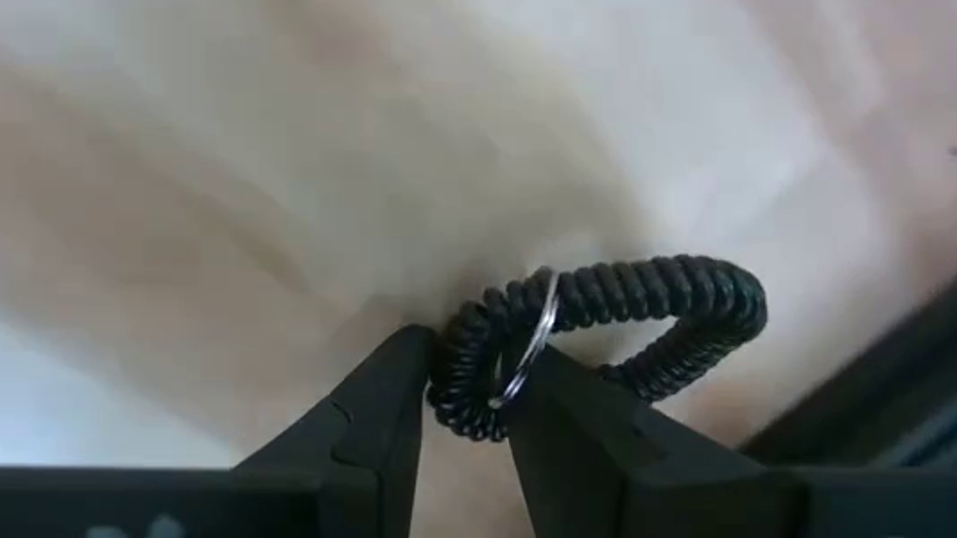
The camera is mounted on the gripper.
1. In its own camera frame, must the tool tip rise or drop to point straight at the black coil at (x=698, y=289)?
up
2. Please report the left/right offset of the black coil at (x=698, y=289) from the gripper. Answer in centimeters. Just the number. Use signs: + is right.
3.9
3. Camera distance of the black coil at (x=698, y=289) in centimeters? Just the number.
9.7
